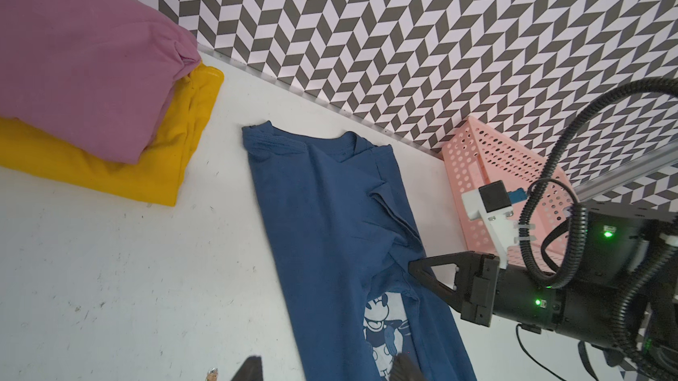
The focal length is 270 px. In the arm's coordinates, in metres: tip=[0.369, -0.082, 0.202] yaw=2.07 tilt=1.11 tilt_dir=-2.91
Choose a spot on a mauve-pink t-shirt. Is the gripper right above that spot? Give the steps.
Mauve-pink t-shirt: pixel (29, 52)
Spot straight below the gripper: (208, 374)
Gap right in the picture ≈ -0.191 m
Gap up in the picture ≈ 0.205 m
Picture right, in the arm's axes = (cos(yaw), sin(yaw)) = (cos(2.07), sin(2.07)) = (-0.479, 0.878)
Picture up, in the arm's axes = (-sin(yaw), cos(yaw)) = (-0.878, -0.479)
Move = gap right × picture right + gap up × picture up = -0.191 × (-0.479, 0.878) + 0.205 × (-0.878, -0.479) = (-0.089, -0.266) m
New position = tip + move = (0.369, -0.082) + (-0.089, -0.266) = (0.280, -0.348) m
Length of the move = √((-0.089)² + (-0.266)²) = 0.280 m
Lined up (within 0.02 m)? 0.280 ≥ 0.02, so no
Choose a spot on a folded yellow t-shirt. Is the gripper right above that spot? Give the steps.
Folded yellow t-shirt: pixel (71, 161)
Spot straight below the gripper: (208, 374)
Gap right in the picture ≈ -0.149 m
Gap up in the picture ≈ 0.149 m
Picture right, in the arm's axes = (cos(yaw), sin(yaw)) = (cos(2.07), sin(2.07)) = (-0.479, 0.878)
Picture up, in the arm's axes = (-sin(yaw), cos(yaw)) = (-0.878, -0.479)
Move = gap right × picture right + gap up × picture up = -0.149 × (-0.479, 0.878) + 0.149 × (-0.878, -0.479) = (-0.059, -0.202) m
New position = tip + move = (0.369, -0.082) + (-0.059, -0.202) = (0.310, -0.284) m
Length of the move = √((-0.059)² + (-0.202)²) = 0.210 m
Lined up (within 0.02 m)? 0.210 ≥ 0.02, so no
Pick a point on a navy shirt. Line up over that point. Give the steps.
Navy shirt: pixel (331, 219)
Spot straight below the gripper: (208, 374)
Gap right in the picture ≈ 0.124 m
Gap up in the picture ≈ 0.165 m
Picture right, in the arm's axes = (cos(yaw), sin(yaw)) = (cos(2.07), sin(2.07)) = (-0.479, 0.878)
Picture up, in the arm's axes = (-sin(yaw), cos(yaw)) = (-0.878, -0.479)
Move = gap right × picture right + gap up × picture up = 0.124 × (-0.479, 0.878) + 0.165 × (-0.878, -0.479) = (-0.204, 0.030) m
New position = tip + move = (0.369, -0.082) + (-0.204, 0.030) = (0.165, -0.052) m
Length of the move = √((-0.204)² + 0.030²) = 0.206 m
Already lined up (within 0.02 m)? 0.206 ≥ 0.02, so no
